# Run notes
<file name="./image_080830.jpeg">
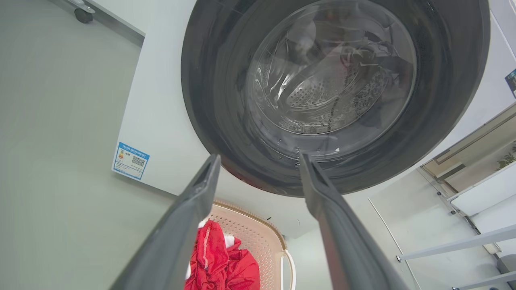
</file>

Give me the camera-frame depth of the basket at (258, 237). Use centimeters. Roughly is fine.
53
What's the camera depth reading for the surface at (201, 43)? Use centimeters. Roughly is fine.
28
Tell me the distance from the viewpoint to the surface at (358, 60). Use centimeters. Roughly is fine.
33
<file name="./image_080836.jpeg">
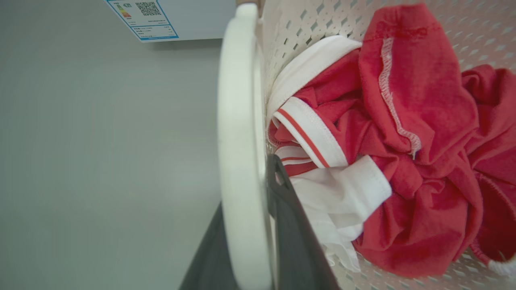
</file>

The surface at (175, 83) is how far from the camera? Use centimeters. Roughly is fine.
38
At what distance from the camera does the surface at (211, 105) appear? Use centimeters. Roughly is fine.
38
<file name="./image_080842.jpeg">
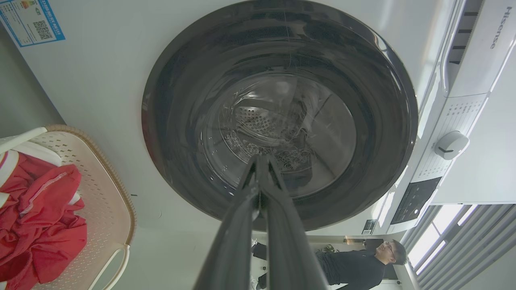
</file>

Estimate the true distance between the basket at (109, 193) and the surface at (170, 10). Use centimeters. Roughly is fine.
37
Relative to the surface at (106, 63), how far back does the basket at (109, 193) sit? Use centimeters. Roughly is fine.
10
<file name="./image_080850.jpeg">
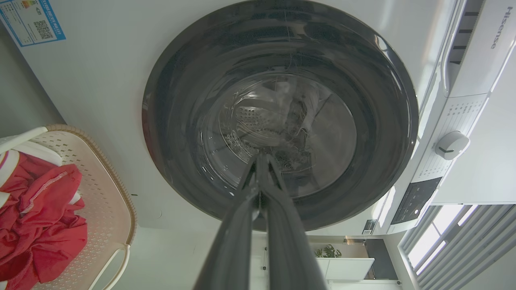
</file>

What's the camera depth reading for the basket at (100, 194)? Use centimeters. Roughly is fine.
41
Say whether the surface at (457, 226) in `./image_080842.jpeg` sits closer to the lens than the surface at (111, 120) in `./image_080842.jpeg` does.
no
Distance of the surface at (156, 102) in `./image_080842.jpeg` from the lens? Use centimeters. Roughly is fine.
32
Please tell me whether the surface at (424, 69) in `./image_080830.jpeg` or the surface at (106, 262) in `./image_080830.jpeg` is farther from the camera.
surface at (106, 262) in `./image_080830.jpeg`
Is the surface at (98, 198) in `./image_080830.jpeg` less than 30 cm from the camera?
no
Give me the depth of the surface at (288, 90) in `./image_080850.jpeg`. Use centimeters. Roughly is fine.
34
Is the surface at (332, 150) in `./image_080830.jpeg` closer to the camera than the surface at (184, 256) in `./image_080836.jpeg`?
no
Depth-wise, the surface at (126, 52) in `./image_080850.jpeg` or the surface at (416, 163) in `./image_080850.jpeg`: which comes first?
surface at (126, 52) in `./image_080850.jpeg`
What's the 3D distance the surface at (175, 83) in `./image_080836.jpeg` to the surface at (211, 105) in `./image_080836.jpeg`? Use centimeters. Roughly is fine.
8
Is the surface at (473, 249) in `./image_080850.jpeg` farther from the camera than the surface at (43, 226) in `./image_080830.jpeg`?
yes
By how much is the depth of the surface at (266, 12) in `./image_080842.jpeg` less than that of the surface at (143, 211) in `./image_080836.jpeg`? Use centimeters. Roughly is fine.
11
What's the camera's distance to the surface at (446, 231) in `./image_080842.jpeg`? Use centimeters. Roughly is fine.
219
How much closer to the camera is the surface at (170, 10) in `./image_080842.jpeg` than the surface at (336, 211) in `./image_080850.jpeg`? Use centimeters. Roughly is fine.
17
